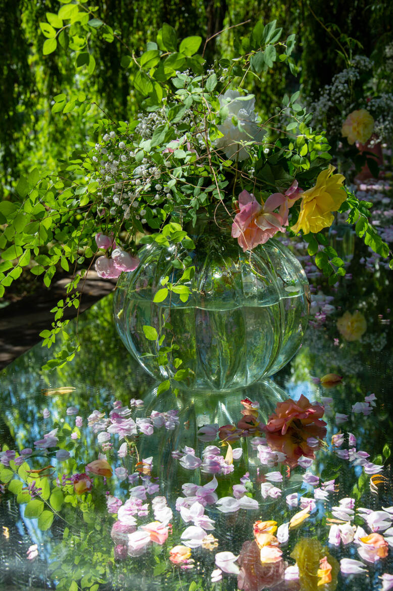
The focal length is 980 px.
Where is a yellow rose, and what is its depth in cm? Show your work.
Pixel: (321, 202)
Opposite edges: (303, 233), (337, 174)
Span in pixels = sqrt((337 - 303)^2 + (233 - 174)^2) = 68 px
Actual span: about 7.9 cm
Distance = focal length * actual span / span in pixels = 980 * 7.9 / 68 = 113.9 cm
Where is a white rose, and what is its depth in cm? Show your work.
Pixel: (235, 131)
Opposite edges: (237, 159), (239, 93)
Span in pixels = sqrt((239 - 237)^2 + (159 - 93)^2) = 66 px
Actual span: about 7.8 cm
Distance = focal length * actual span / span in pixels = 980 * 7.8 / 66 = 115.8 cm
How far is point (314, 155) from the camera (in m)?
1.140
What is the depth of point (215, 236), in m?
1.239
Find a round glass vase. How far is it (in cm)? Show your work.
Pixel: (216, 310)
Opposite edges: (115, 313), (308, 305)
Span in pixels = sqrt((308 - 115)^2 + (313 - 305)^2) = 193 px
Actual span: about 24.4 cm
Distance = focal length * actual span / span in pixels = 980 * 24.4 / 193 = 123.9 cm
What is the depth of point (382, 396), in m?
1.249
